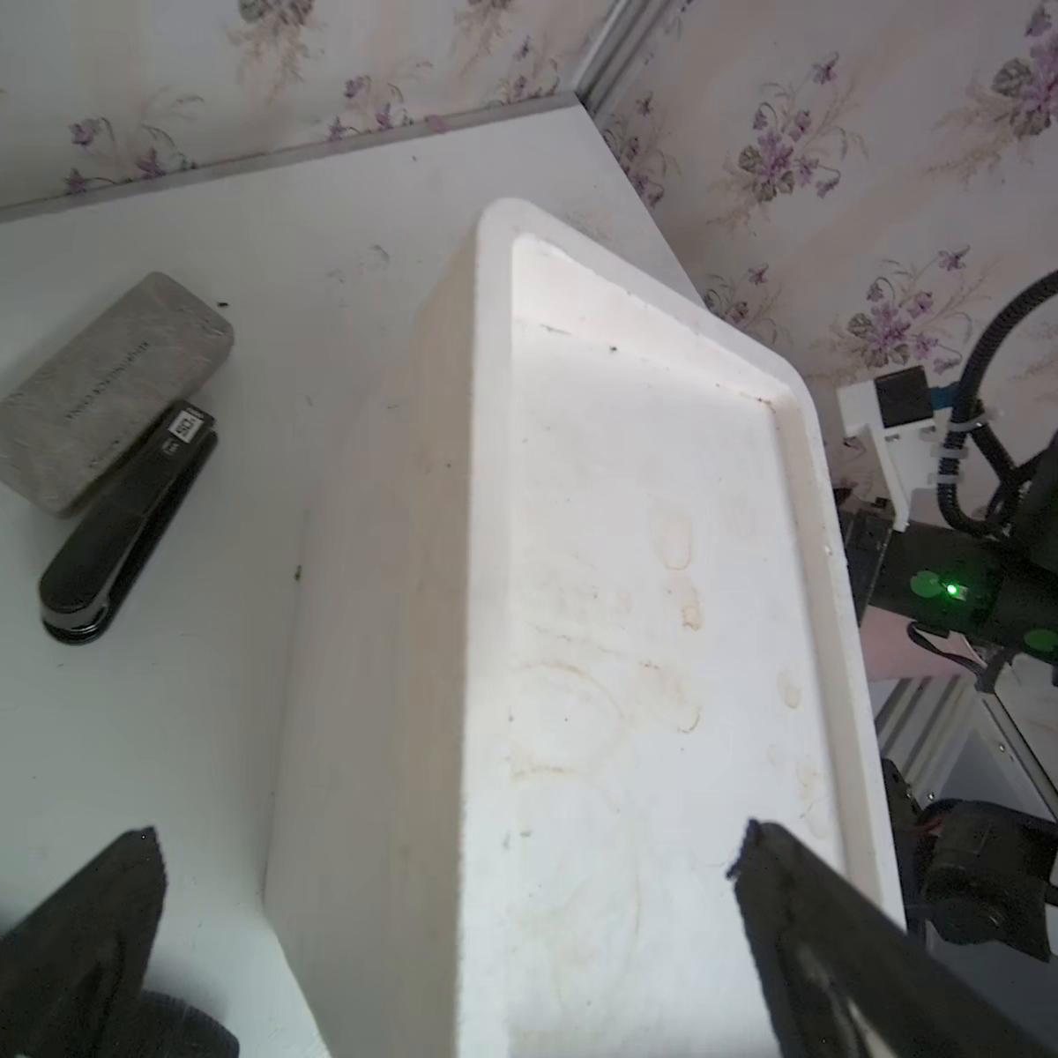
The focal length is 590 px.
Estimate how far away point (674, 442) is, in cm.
24.8
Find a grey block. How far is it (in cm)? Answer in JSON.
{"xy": [63, 428], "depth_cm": 35.1}
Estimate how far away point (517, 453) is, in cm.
20.6
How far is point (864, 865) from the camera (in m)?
0.227
